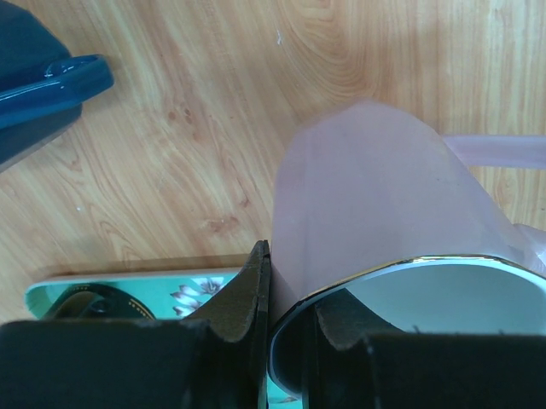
What depth does the camera see the surface at [163, 76] at (inches)? Answer: 8.8 inches.
Say whether the surface at [97, 198] is located less than 30 inches from the camera that shot this. Answer: Yep.
Of the surface at [98, 279] and the surface at [296, 75], which one is farther from the camera? Answer: The surface at [98, 279].
At what distance from the camera does the surface at [247, 94] appear (inches)? Answer: 8.7 inches.
